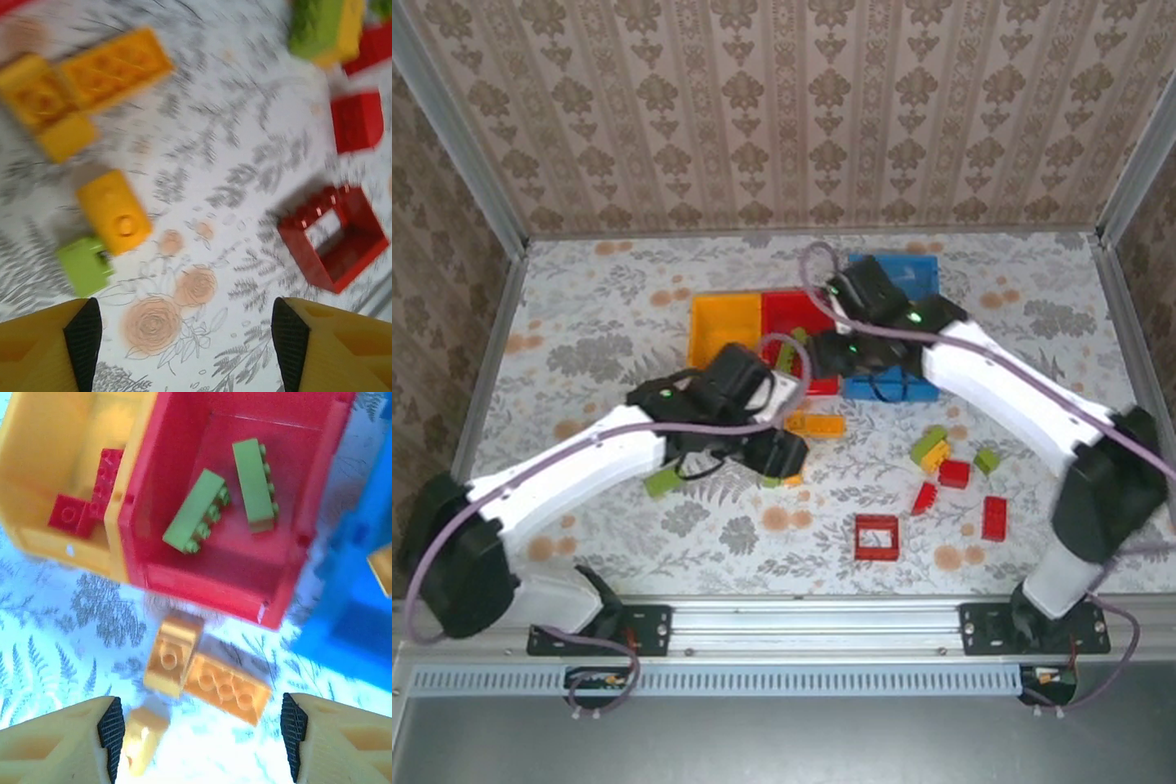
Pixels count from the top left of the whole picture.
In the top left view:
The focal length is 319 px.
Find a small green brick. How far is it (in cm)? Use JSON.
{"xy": [85, 264], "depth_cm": 17.7}
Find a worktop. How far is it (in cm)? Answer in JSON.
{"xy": [228, 163], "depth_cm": 24.0}
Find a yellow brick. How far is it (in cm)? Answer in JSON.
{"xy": [115, 211], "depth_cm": 18.5}
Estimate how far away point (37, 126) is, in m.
0.180
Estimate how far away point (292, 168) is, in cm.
25.8
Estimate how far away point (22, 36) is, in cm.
19.7
